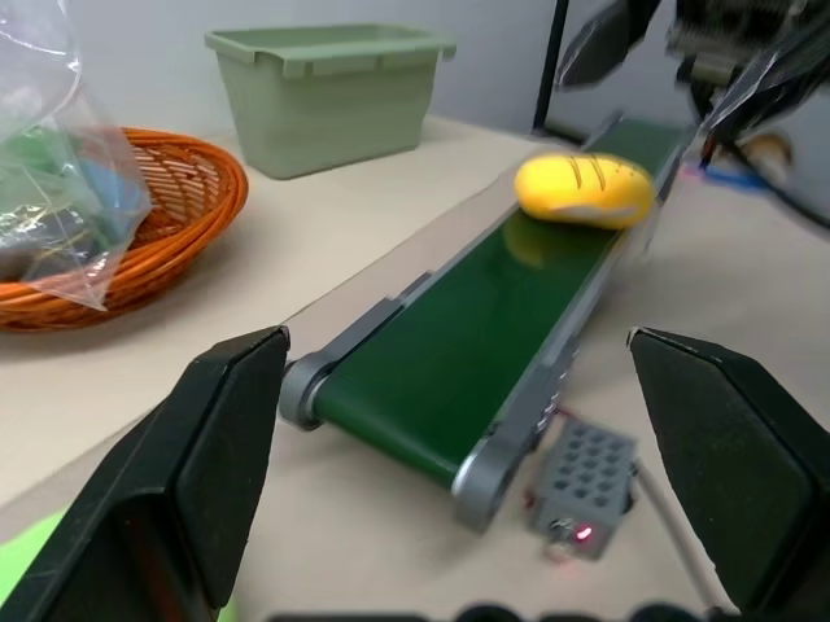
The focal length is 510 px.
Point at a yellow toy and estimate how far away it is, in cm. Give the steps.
Location: (582, 189)
Edge pixels: (515, 179), (654, 198)
Apparent size = √((654 − 515)² + (198 − 179)²) = 140 px
Physical size ≈ 9.9 cm
Distance = focal length × physical size ÷ apparent size = 510 × 9.9 ÷ 140 = 36.1 cm
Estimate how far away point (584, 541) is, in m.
0.233
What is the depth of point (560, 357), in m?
0.260
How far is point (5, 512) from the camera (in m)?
0.243
